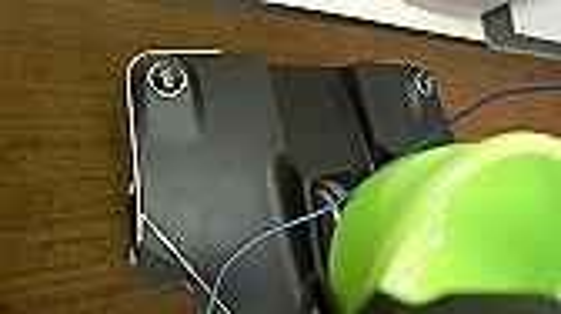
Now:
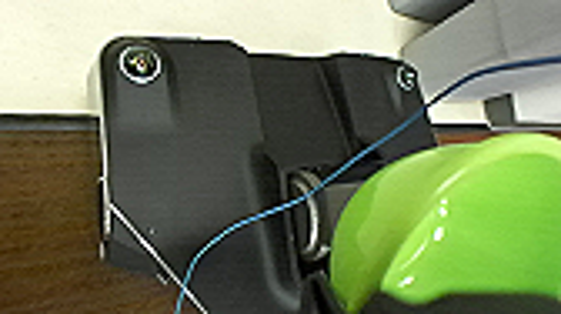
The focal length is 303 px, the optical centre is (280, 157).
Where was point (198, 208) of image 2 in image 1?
[225, 218]
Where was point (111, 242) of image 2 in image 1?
[143, 251]
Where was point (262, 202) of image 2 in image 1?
[287, 211]
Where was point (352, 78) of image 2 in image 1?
[371, 86]
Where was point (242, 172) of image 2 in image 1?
[266, 181]
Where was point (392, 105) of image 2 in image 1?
[412, 111]
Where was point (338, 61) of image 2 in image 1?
[357, 70]
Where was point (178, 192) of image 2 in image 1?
[206, 202]
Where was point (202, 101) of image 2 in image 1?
[226, 113]
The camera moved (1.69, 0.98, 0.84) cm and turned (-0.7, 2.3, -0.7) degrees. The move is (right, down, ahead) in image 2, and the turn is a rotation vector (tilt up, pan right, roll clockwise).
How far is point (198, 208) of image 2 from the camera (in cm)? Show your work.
Match in image 1: (225, 218)
Lens distortion: small
With the camera's turn undone = (225, 218) rotated by (0.7, -2.3, 0.7) degrees = (212, 214)
Parallax in x = 212 − 198 = 14 px
Pixels from centre = 212 − 280 = -68 px
Depth = (focal length × move right − pixels from centre × move ahead) ÷ parallax = (303 × 1.69 − (-68) × 0.84) ÷ 14 = (512.07 − (-57.12)) ÷ 14 = 569.19 ÷ 14 = 40.7 cm
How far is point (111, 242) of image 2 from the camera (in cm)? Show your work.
Match in image 1: (143, 251)
Lens distortion: small
With the camera's turn undone = (143, 251) rotated by (0.7, -2.3, 0.7) degrees = (127, 247)
Parallax in x = 127 − 111 = 16 px
Pixels from centre = 127 − 280 = -153 px
Depth = (focal length × move right − pixels from centre × move ahead) ÷ parallax = (303 × 1.69 − (-153) × 0.84) ÷ 16 = (512.07 − (-128.52)) ÷ 16 = 640.59 ÷ 16 = 40.0 cm
